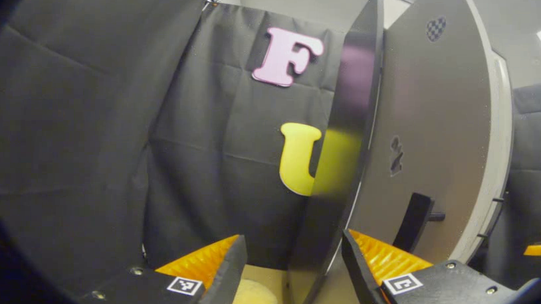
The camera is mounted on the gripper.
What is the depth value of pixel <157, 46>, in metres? 0.622
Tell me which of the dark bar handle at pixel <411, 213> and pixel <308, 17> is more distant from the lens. pixel <308, 17>
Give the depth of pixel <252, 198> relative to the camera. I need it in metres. 0.833
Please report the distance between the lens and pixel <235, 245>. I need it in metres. 0.132
